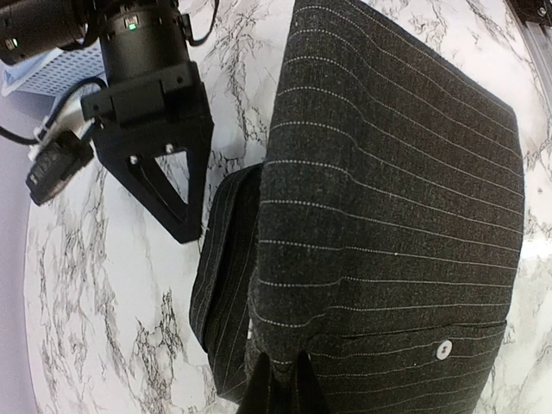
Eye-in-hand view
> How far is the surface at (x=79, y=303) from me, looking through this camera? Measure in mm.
It's 293 millimeters away.
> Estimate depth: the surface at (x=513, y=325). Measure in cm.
Its depth is about 17.8 centimeters.
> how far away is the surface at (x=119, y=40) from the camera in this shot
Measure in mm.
Its depth is about 127 millimeters.
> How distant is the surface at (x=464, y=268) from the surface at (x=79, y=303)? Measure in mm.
roughly 402 millimeters
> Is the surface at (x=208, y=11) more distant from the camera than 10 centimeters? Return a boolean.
true
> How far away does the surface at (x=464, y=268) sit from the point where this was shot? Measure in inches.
Around 6.5 inches.
